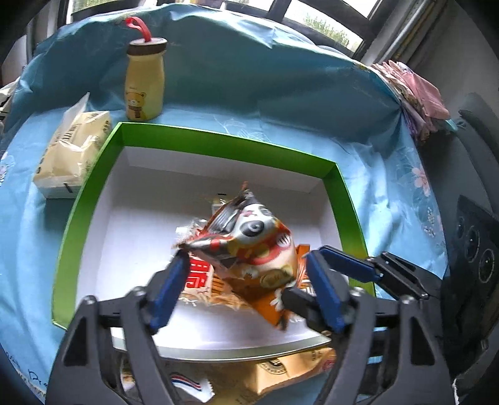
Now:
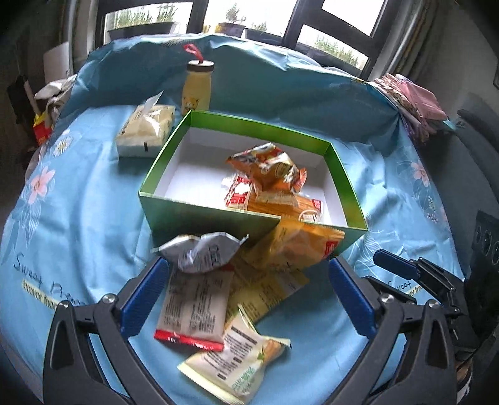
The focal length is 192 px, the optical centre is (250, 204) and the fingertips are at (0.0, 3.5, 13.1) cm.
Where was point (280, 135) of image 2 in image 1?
[259, 153]
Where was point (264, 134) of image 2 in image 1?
[234, 153]
